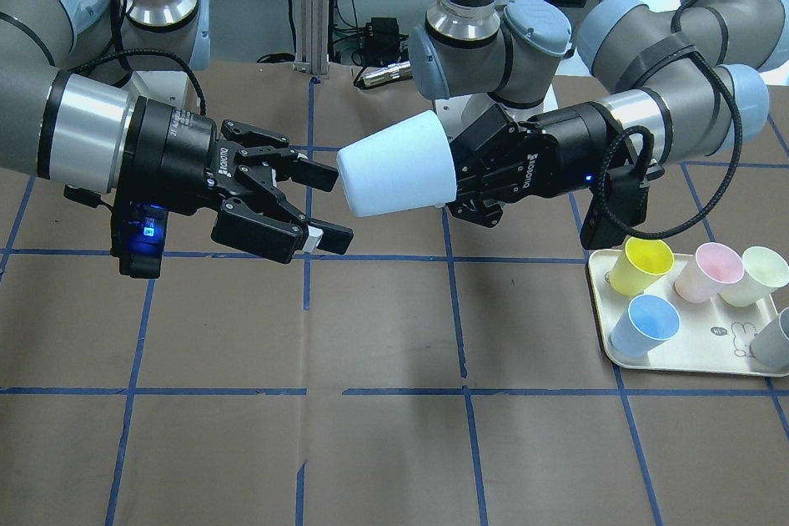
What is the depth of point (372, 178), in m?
0.46
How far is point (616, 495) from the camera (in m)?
0.80
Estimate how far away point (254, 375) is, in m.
0.86
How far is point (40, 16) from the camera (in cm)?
41.9
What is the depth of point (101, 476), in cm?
77.7
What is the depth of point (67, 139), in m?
0.38
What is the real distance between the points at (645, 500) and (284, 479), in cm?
49.3
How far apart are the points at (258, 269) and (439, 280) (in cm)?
29.8
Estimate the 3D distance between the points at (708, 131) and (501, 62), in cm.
49.7
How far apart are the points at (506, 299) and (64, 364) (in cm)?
69.0
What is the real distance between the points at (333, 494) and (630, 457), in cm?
42.5
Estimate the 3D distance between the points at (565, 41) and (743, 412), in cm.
63.4
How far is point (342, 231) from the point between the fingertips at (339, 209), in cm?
5.1
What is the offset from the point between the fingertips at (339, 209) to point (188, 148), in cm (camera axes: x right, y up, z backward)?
-10.4, 2.9, 8.3
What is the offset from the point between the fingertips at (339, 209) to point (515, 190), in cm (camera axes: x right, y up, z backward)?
16.1, 2.4, -4.5
